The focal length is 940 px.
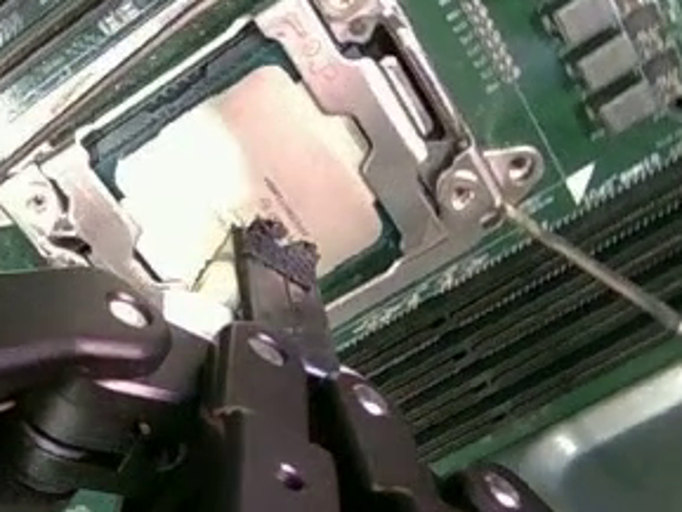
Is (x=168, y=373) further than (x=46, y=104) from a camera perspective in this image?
No

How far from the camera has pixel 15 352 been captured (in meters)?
0.092

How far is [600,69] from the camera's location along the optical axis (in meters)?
0.183

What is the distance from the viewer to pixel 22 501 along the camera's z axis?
10.0cm

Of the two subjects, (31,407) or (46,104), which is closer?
(31,407)

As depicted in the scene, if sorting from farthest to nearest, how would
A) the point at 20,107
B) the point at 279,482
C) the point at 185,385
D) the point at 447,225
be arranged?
the point at 447,225, the point at 20,107, the point at 185,385, the point at 279,482

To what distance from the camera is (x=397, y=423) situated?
0.126m

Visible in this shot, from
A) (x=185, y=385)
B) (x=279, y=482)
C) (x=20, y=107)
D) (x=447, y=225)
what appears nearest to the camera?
(x=279, y=482)

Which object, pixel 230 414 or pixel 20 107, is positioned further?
pixel 20 107

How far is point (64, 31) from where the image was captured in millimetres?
169

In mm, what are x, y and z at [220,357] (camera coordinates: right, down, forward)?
(-15, 13, 116)

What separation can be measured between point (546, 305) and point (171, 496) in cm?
12.5

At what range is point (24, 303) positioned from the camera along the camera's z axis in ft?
0.328

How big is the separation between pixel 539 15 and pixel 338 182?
0.155 ft

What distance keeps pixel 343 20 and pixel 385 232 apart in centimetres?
4.3

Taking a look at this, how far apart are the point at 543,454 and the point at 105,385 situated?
14.4cm

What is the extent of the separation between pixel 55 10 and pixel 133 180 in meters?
0.034

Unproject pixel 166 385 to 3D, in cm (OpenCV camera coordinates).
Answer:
(-2.1, 1.6, 11.2)

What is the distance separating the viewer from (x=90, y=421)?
4.10 inches

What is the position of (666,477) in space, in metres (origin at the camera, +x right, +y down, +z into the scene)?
(0.068, 0.048, 0.207)

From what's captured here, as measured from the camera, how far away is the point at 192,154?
17.7 cm

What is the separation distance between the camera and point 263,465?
9.1 cm

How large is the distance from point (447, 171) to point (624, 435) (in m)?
0.080
